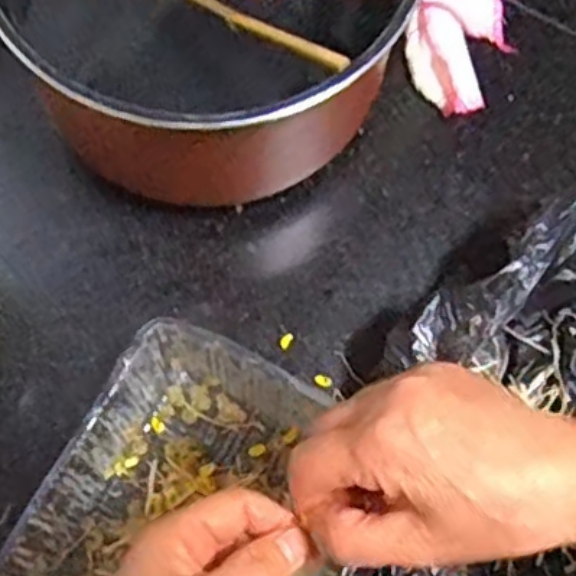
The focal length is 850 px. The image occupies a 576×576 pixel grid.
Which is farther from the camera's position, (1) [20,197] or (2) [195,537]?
(1) [20,197]

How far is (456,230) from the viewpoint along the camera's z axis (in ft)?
1.811

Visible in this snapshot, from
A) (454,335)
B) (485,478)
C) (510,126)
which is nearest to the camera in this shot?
(485,478)

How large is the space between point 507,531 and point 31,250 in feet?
1.180

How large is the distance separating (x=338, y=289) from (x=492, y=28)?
0.712 feet

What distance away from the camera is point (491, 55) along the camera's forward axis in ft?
1.948

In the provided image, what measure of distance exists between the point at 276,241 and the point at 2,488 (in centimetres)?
22.5

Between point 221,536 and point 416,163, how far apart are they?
1.027ft

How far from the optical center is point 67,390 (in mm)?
503

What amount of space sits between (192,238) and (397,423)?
0.271m

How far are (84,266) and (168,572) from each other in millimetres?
264

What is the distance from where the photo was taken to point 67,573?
46.3 centimetres

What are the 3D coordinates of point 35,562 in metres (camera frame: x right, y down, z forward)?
(-0.134, 0.146, 0.436)

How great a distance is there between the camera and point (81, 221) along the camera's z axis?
0.542 m

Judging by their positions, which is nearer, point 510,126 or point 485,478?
point 485,478

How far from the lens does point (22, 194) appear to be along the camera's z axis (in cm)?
54.7

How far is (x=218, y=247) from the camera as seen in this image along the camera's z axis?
540 mm

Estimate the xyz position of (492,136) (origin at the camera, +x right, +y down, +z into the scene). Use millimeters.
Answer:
(136, -100, 577)

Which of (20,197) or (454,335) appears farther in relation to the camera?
(20,197)

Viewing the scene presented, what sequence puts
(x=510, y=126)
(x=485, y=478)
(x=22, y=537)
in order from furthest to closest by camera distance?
1. (x=510, y=126)
2. (x=22, y=537)
3. (x=485, y=478)

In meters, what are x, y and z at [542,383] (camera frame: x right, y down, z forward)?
(0.155, 0.059, 0.517)

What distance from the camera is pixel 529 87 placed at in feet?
1.945

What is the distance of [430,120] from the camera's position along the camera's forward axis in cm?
57.8
